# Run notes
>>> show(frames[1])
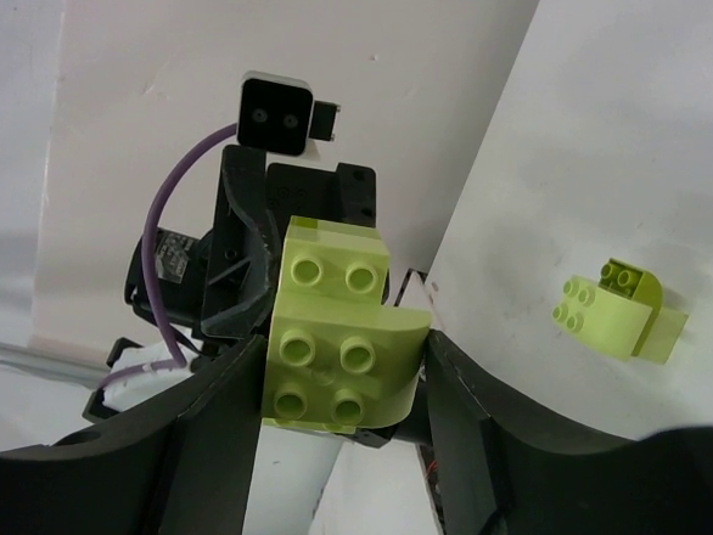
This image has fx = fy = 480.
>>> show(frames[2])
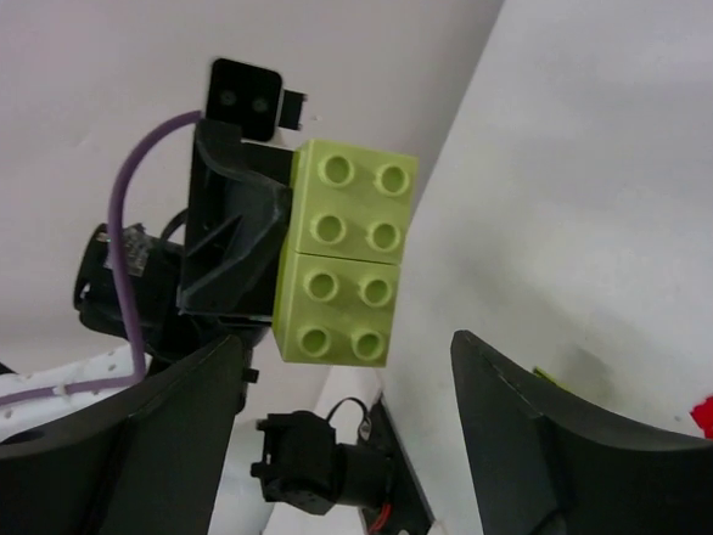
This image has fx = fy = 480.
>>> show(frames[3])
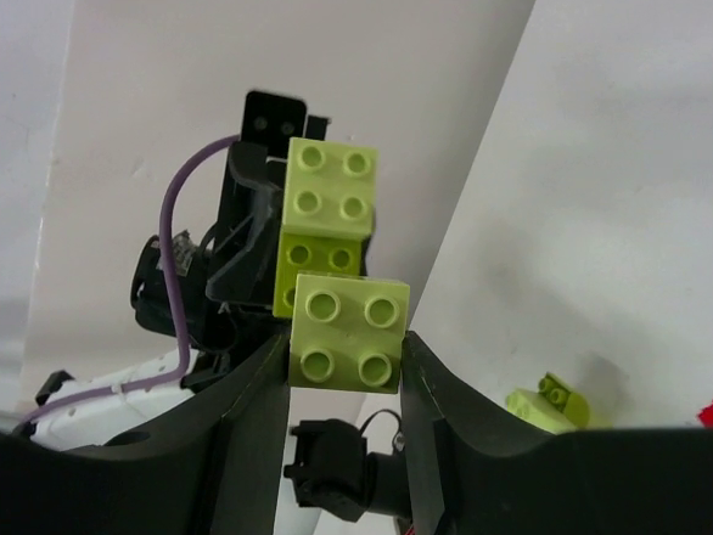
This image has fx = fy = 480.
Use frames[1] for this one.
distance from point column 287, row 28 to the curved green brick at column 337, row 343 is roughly 601 millimetres
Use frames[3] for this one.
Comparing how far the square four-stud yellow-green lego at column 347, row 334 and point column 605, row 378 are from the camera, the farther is point column 605, row 378.
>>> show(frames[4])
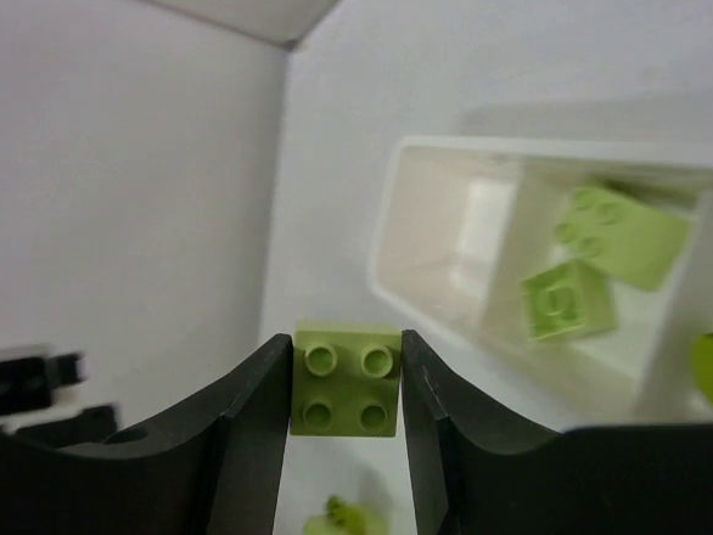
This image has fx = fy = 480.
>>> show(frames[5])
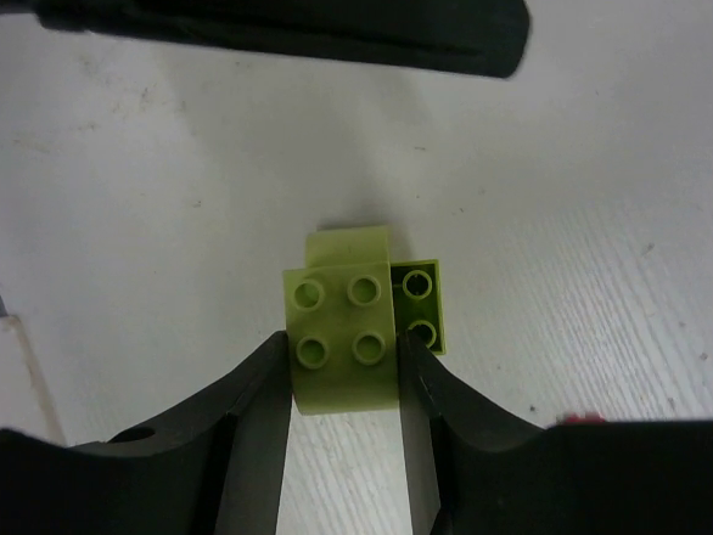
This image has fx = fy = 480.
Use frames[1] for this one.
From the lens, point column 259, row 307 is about 195 millimetres away.
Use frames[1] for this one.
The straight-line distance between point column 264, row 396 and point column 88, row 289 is 691 millimetres.
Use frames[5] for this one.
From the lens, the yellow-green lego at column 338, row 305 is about 138 millimetres away.
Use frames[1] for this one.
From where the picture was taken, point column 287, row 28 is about 626 millimetres away.
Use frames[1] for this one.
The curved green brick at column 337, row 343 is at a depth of 130 millimetres.
